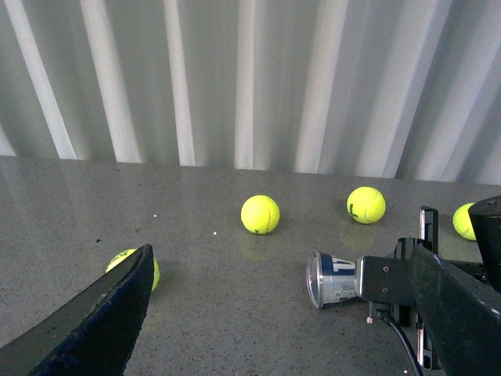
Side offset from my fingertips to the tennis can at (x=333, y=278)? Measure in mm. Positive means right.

95

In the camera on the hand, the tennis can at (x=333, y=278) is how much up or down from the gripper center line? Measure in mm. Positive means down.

214

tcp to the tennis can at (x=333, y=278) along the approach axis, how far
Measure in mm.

202

